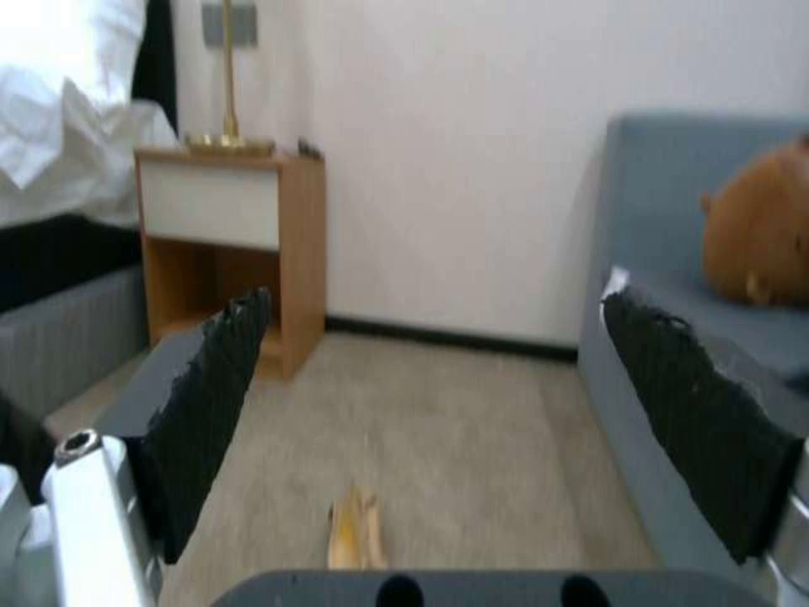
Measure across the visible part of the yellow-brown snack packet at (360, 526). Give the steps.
True span ≈ 8.1 cm
Opposite edges: (330, 526), (381, 526)
Span in pixels = 381 − 330 = 51 px
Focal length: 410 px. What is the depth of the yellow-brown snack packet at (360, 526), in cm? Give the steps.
Distance from the camera = focal length × true span ÷ span in pixels = 410 × 8.1 ÷ 51 = 65.1 cm
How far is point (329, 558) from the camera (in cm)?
65.6
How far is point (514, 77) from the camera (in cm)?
117.6
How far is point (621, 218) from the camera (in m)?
1.065
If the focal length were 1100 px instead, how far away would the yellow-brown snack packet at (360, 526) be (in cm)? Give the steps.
Distance from the camera = focal length × true span ÷ span in pixels = 1100 × 8.1 ÷ 51 = 174.7 cm
